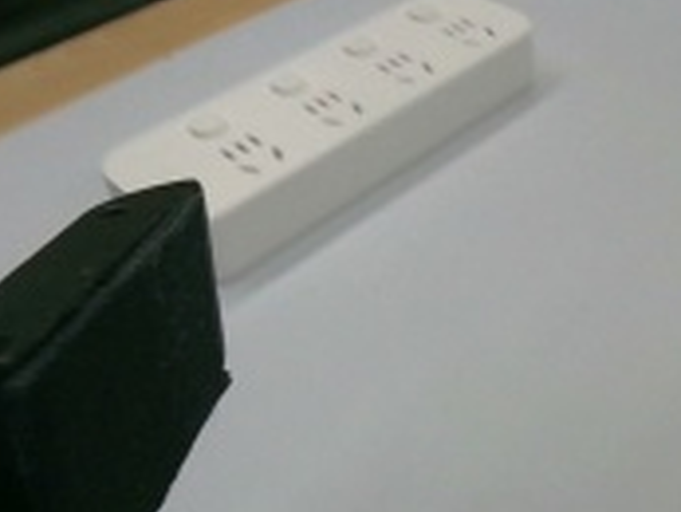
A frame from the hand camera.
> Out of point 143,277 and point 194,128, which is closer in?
point 143,277
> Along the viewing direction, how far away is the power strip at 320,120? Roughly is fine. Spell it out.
thirty-six centimetres
